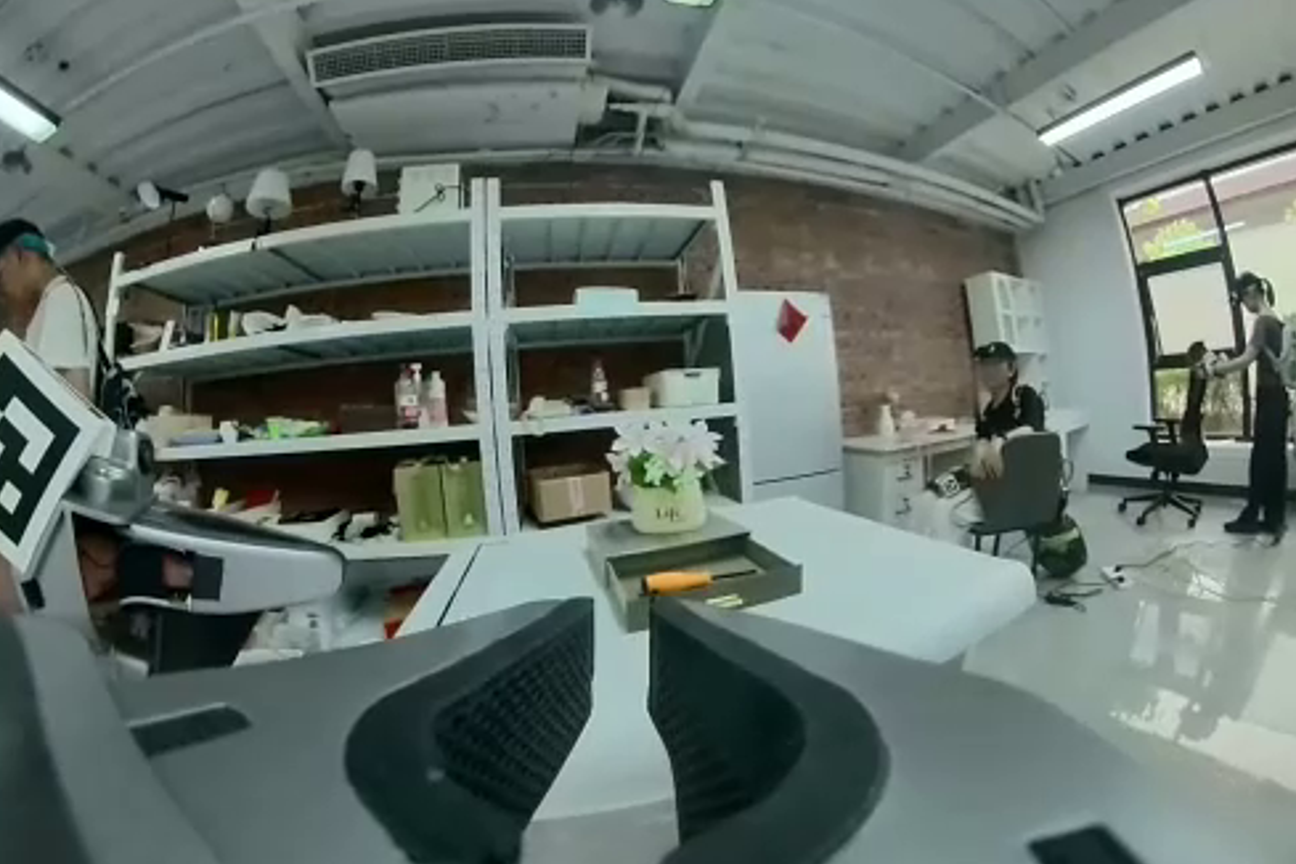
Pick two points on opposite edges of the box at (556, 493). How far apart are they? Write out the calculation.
Physical span ≈ 31.0 cm
Edge pixels: (528, 497), (610, 487)
Apparent span = √((610 - 528)² + (497 - 487)²) = 83 px
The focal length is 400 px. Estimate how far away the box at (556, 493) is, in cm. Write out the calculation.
Distance from the camera = focal length × physical span / apparent span = 400 × 31.0 / 83 = 149.4 cm
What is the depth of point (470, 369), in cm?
196.5
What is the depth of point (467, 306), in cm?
199.8
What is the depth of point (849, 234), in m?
2.511
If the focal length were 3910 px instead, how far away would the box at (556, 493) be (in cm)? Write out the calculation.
Distance from the camera = focal length × physical span / apparent span = 3910 × 31.0 / 83 = 1460.4 cm
